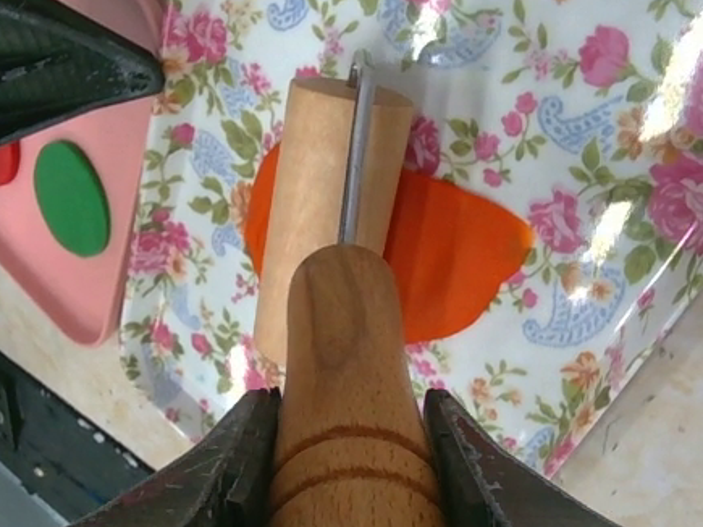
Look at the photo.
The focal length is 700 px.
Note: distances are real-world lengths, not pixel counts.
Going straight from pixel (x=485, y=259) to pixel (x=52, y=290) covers 30.2 cm.
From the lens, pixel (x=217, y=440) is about 10.7 cm away.
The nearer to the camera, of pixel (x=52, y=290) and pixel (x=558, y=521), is pixel (x=558, y=521).
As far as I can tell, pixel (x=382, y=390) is 12.2 cm from the camera.
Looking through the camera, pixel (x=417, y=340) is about 26.4 cm away.
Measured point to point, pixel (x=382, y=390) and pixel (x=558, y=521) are 4.9 cm apart.
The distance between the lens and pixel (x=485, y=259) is 23.5 cm.
